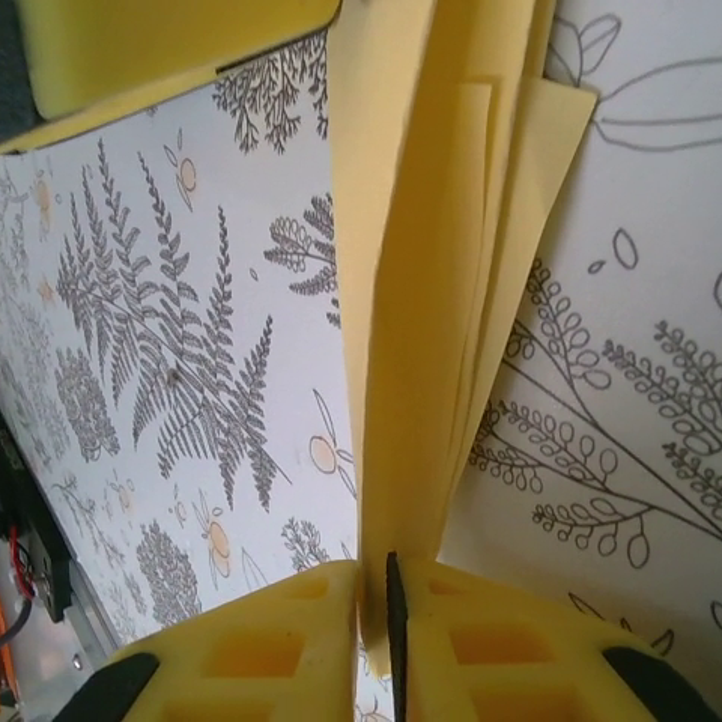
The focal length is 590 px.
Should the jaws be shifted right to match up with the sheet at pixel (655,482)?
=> Yes.
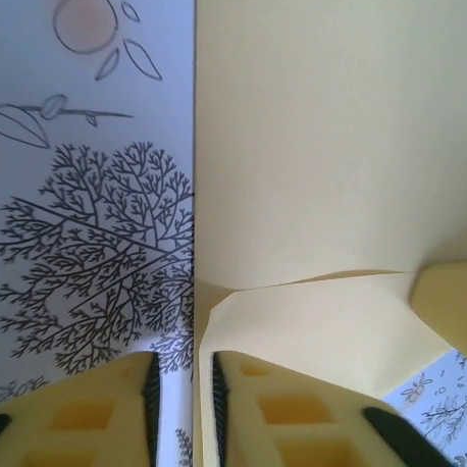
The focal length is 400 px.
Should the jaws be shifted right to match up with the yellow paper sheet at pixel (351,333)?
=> Yes.
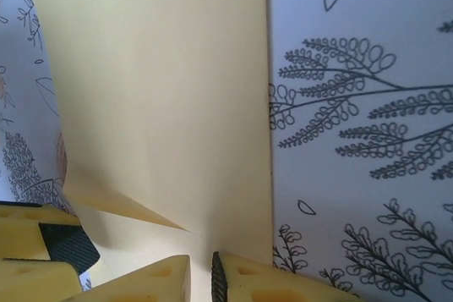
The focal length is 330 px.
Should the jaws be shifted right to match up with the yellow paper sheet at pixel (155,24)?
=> No.
